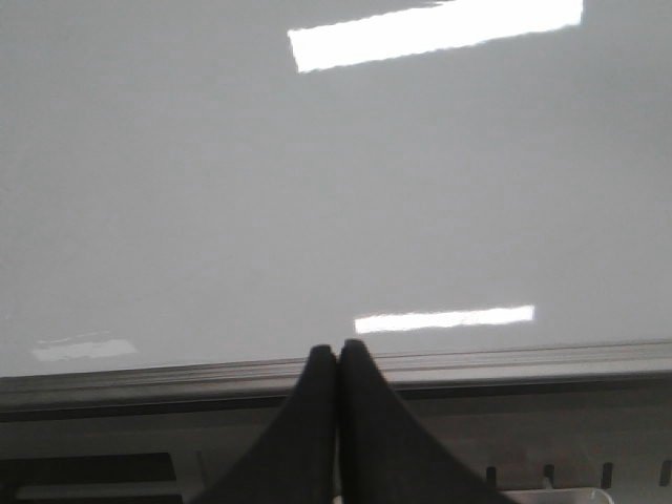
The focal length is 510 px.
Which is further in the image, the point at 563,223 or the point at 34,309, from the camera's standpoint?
the point at 34,309

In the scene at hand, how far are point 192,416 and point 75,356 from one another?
8.5 centimetres

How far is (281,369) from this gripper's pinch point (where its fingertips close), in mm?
204

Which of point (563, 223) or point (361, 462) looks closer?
point (361, 462)

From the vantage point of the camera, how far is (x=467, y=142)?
0.328 m

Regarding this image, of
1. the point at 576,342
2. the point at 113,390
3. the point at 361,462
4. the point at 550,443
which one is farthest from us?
the point at 550,443

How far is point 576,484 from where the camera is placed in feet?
1.235

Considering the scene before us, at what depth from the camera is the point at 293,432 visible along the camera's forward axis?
7.8cm

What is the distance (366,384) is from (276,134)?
27.5 cm

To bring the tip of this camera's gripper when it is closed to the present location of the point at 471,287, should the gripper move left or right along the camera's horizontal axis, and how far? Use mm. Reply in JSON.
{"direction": "right", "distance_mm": 79}

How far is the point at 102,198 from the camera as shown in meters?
0.353

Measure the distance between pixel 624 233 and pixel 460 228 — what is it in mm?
94

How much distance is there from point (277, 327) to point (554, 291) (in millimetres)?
167

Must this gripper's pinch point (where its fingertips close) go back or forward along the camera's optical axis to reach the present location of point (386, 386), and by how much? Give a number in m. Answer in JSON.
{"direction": "back", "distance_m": 0.025}

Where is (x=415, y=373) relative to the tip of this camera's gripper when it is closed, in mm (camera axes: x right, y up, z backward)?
(43, -46, -186)

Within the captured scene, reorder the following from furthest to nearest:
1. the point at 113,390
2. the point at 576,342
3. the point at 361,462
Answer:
the point at 113,390
the point at 576,342
the point at 361,462

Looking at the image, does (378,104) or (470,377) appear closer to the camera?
(470,377)

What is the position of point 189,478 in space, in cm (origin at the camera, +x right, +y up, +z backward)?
(-11.2, -17.6, -38.5)

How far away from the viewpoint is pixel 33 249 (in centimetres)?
35.2

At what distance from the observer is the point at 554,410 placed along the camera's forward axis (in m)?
0.325

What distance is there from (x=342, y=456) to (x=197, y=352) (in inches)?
9.77

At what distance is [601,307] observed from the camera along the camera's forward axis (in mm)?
300

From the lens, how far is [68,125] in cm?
36.8

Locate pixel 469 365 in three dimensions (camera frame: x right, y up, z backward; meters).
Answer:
(0.076, -0.073, -0.302)

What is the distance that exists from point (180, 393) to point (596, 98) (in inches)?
12.43

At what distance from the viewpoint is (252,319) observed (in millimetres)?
322

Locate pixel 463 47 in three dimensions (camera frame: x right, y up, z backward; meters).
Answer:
(0.081, 0.127, -0.340)
